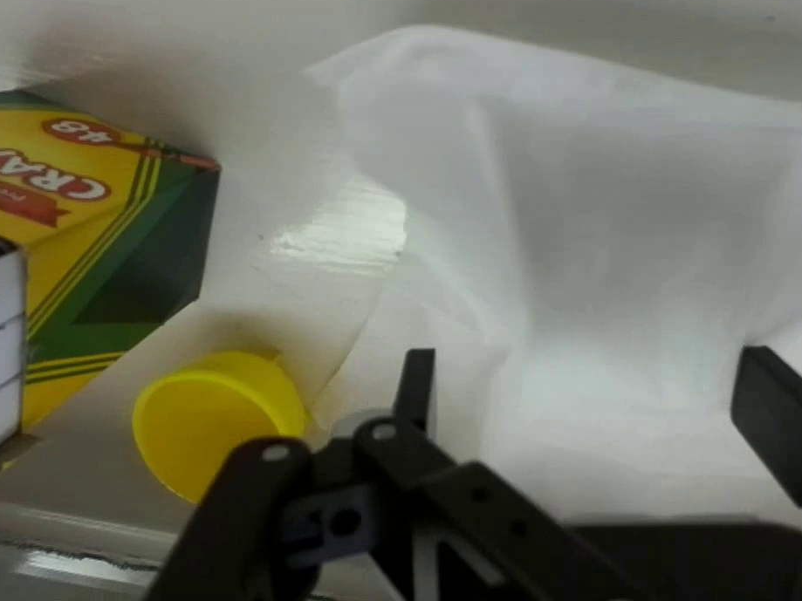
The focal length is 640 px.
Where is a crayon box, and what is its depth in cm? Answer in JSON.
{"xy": [126, 242], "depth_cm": 18.1}
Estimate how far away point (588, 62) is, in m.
0.187
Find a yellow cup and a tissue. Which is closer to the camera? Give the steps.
Yellow cup: at (212, 410), depth: about 24.1 cm
Tissue: at (631, 235), depth: about 20.5 cm
Comparison: 20.5 < 24.1
Closer: tissue
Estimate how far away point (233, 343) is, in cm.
25.0
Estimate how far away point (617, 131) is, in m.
0.193
